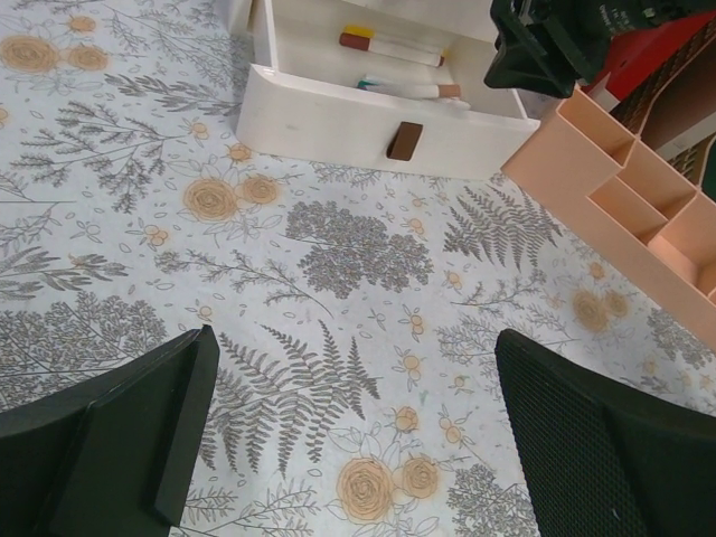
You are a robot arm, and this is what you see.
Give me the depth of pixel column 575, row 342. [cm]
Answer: 44.2cm from the camera.
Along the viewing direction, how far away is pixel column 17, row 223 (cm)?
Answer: I'd estimate 31.1cm.
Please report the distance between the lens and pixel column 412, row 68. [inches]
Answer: 20.7in from the camera.
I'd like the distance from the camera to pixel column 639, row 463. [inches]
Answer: Around 2.8in.
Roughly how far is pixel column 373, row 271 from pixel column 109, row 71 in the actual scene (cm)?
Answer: Roughly 27.1cm in a straight line.
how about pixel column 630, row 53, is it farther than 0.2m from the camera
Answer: yes
